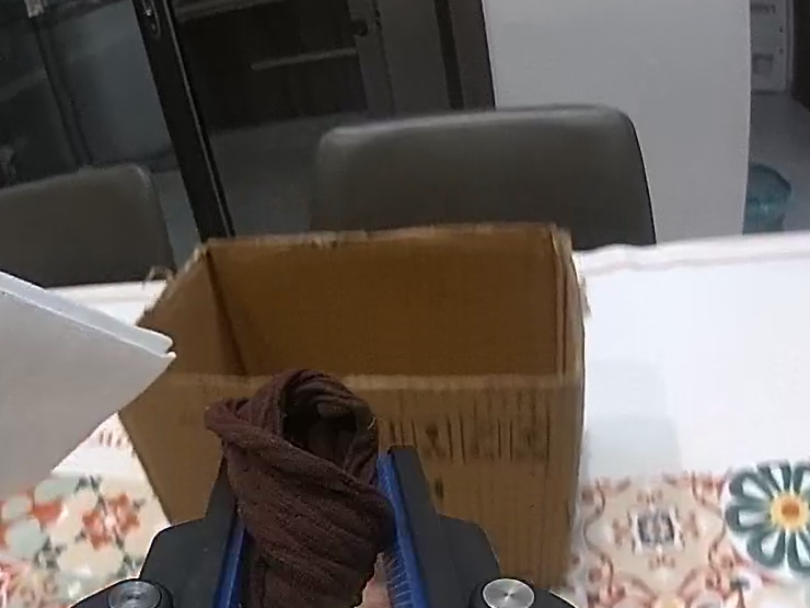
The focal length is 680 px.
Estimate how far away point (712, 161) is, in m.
1.31
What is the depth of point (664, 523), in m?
0.35
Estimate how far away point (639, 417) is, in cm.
42.6
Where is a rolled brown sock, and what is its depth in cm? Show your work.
Position in the image: (308, 502)
Edge pixels: (239, 515), (375, 487)
Apparent span = √((375 − 239)² + (515 − 487)²) = 139 px
Real span ≈ 2.2 cm
Distance from the camera = focal length × real span / apparent span = 680 × 2.2 / 139 = 10.8 cm
